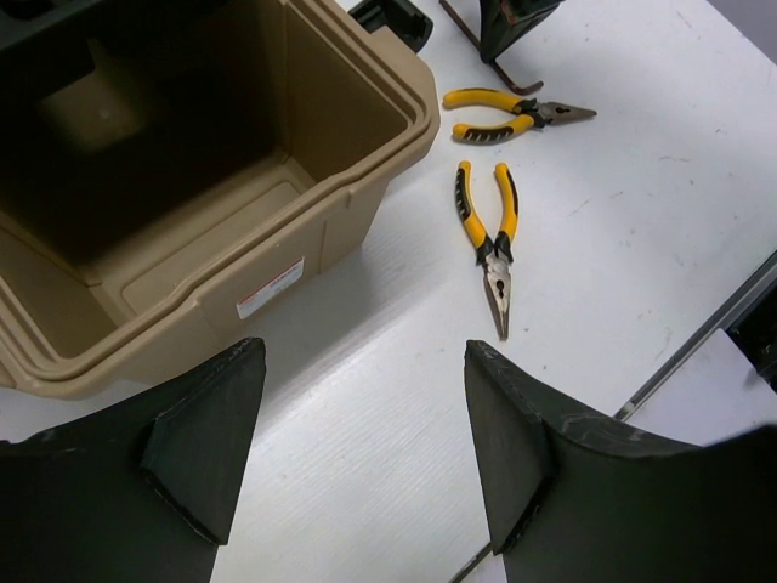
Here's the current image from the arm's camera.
Is the strip of image to the left of the toolbox at (185, 182) wider than the strip to its right?
=> No
Which side of centre, right or left, is the only one the pliers at (532, 114) is present in?
=> Right
